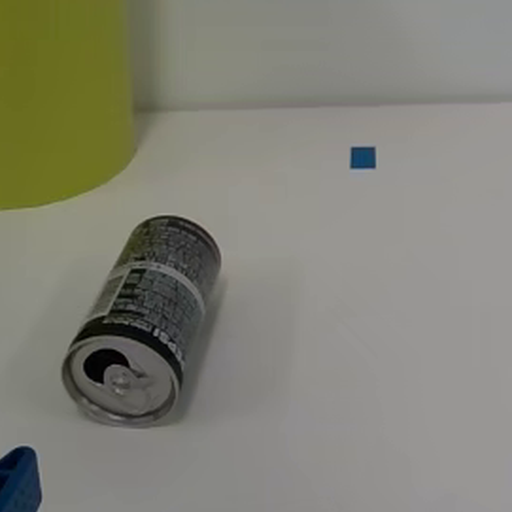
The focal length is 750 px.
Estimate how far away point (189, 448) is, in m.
0.327
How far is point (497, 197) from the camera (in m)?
0.507
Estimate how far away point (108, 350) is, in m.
0.320
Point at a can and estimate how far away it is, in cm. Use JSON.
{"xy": [148, 320], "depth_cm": 32.4}
